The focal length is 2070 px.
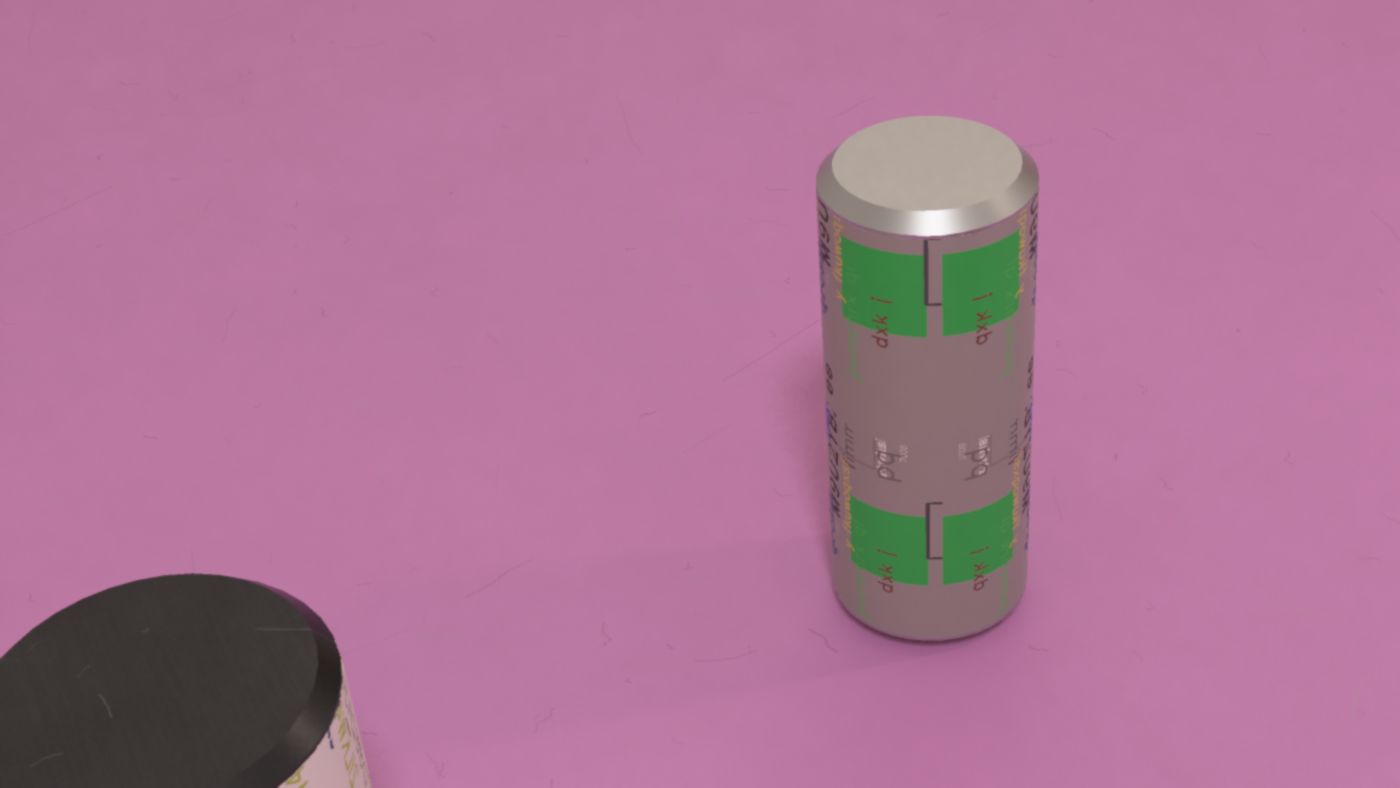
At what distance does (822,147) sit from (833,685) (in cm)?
28.3

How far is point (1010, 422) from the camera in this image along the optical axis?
0.514 m

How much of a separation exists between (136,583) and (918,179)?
19.9 cm

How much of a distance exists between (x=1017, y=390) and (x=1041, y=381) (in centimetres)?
13.5

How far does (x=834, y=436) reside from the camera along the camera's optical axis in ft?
1.734

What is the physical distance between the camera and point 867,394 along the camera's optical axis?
50.7 cm

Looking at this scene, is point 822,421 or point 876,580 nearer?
point 876,580

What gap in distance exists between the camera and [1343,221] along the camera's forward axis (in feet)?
2.312

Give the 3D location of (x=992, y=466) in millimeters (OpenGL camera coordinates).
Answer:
(73, -18, -518)

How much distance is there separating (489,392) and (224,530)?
0.096 m

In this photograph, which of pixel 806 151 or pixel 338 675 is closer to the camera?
pixel 338 675

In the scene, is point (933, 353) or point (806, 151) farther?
point (806, 151)

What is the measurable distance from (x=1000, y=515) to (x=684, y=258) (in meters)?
0.217

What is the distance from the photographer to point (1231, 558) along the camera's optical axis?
571 mm

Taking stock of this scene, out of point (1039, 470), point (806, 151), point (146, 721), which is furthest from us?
point (806, 151)

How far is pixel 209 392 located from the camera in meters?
0.670

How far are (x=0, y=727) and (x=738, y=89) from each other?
18.89 inches

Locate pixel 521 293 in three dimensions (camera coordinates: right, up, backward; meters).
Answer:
(-0.061, 0.034, -0.704)

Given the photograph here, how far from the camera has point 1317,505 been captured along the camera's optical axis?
58.7 cm

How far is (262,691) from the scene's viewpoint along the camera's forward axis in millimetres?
396

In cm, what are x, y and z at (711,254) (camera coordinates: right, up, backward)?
(0.4, 4.8, -71.6)

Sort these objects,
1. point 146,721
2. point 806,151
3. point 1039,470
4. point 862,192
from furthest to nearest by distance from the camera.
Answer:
point 806,151, point 1039,470, point 862,192, point 146,721

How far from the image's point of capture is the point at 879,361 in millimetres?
498
